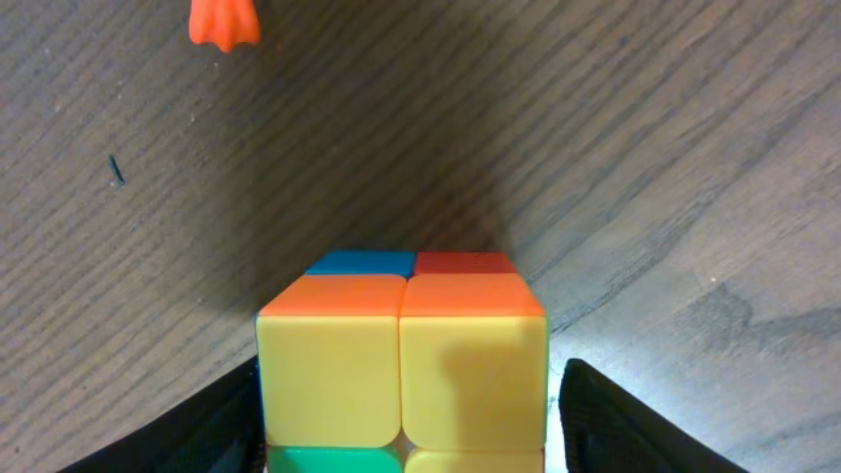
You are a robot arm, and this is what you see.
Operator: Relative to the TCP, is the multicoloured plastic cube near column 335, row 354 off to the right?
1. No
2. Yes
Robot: 1
